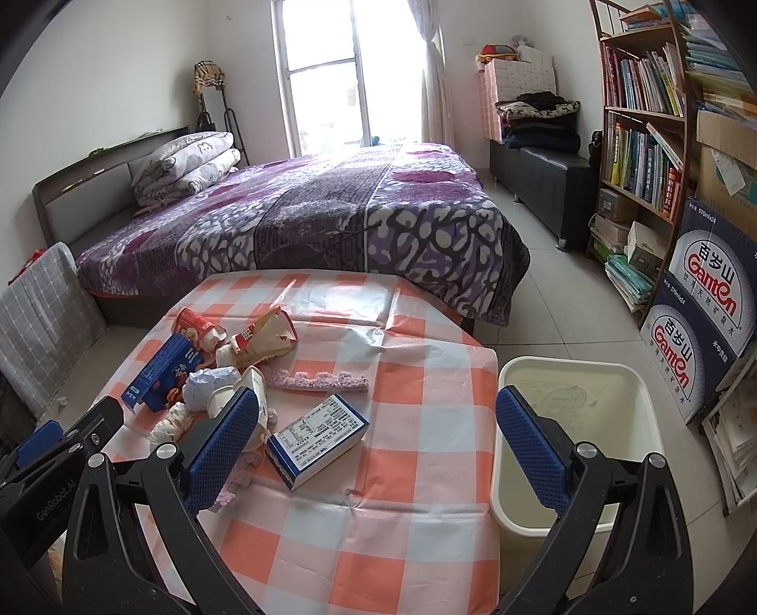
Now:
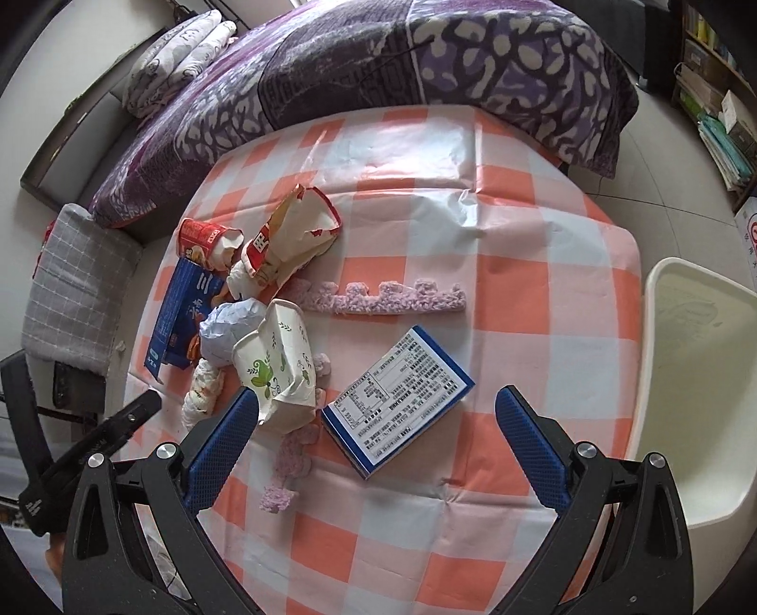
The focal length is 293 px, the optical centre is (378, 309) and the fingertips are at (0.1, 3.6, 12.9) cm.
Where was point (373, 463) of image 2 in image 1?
[300, 469]
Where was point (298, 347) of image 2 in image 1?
[261, 397]
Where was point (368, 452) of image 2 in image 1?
[297, 462]
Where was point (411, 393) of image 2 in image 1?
[329, 428]
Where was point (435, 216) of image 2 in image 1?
[357, 341]
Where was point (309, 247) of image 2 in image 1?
[275, 348]
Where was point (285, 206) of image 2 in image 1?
[266, 317]
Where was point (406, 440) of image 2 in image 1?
[323, 454]
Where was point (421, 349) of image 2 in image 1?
[338, 405]
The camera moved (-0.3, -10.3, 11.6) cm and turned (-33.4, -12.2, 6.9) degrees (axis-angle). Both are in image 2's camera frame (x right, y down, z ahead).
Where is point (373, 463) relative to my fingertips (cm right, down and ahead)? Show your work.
Same point in image 1: (300, 469)
Lens distortion: too large to triangulate
Depth by eye ~ 17.1 cm
Right of the camera ~ -0.3 cm
Down from the camera ~ 10.0 cm
From the fingertips = (right, down, depth) - fingertips = (-0.3, 10.0, 17.1) - (0.1, 3.6, 12.9) = (-0.4, 6.4, 4.2) cm
Between the fingers? no
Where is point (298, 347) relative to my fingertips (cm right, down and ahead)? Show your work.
Same point in image 1: (261, 397)
Lens distortion: too large to triangulate
Depth by eye ~ 19.5 cm
Right of the camera ~ -5.5 cm
Down from the camera ~ 2.6 cm
From the fingertips = (right, down, depth) - fingertips = (-5.5, 2.6, 19.5) - (0.1, 3.6, 12.9) = (-5.6, -1.0, 6.6) cm
Between the fingers? no
